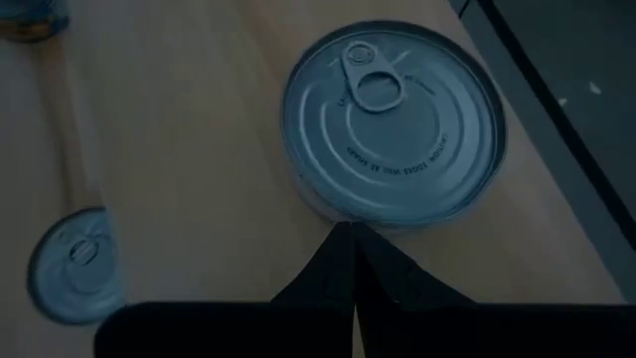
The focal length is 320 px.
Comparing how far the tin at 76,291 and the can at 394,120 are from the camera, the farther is the tin.
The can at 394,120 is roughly 8.7 cm across.
